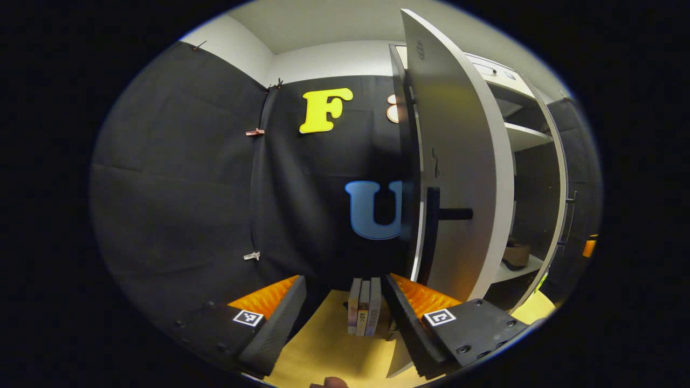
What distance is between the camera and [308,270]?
880 millimetres

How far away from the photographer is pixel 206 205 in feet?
1.71

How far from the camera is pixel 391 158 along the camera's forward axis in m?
0.83

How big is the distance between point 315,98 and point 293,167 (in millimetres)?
511

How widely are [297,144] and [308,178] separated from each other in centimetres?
23.2

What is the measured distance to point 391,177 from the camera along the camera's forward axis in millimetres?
832

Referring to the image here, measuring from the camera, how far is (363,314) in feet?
1.36

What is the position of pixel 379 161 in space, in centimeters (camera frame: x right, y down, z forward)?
(17.8, -19.9, 84.6)

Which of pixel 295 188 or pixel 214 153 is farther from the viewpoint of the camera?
pixel 295 188

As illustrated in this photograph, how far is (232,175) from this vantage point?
67.9 cm

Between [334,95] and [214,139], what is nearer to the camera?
[214,139]

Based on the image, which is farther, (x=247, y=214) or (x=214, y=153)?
(x=247, y=214)

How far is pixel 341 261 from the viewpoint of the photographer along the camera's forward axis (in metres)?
0.89

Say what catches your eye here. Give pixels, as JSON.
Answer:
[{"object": "shoe", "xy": [517, 253]}, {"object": "wooden table", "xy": [329, 345]}]

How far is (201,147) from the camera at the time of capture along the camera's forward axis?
0.48m

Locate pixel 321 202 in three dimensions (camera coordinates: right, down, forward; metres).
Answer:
(-0.119, 0.039, 0.896)

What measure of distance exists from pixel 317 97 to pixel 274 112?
0.935 ft

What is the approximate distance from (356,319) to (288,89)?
142.0 centimetres
